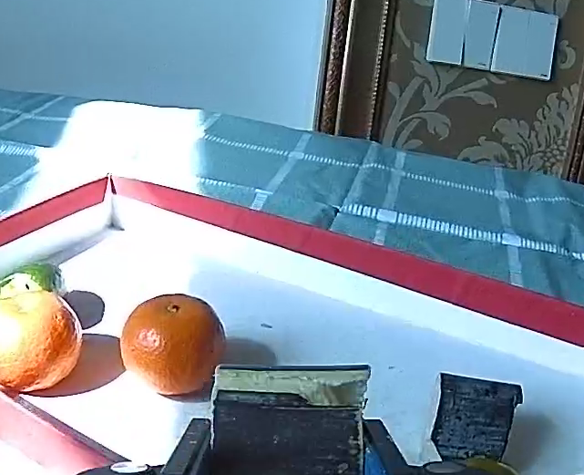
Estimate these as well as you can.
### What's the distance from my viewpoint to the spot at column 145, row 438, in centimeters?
25.2

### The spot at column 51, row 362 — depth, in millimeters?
256

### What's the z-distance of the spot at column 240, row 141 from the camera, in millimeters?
597

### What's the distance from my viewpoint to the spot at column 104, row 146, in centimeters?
55.7

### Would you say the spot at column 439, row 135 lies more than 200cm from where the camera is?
No.

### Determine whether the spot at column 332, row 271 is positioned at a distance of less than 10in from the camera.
No.

